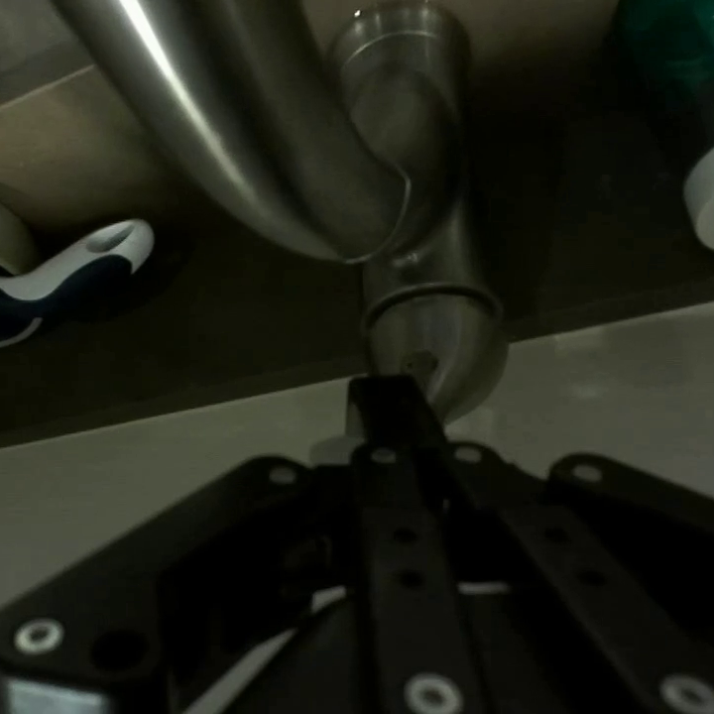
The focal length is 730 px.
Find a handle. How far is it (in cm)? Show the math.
Location: (91, 269)
Edges: (56, 256), (77, 308)
Span in pixels = sqrt((77 - 56)^2 + (308 - 256)^2) = 56 px
Real span: about 3.0 cm
Depth = focal length * real span / span in pixels = 730 * 3.0 / 56 = 39.1 cm
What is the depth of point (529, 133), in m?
0.357
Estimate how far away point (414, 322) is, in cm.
24.1
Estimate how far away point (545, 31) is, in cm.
31.2
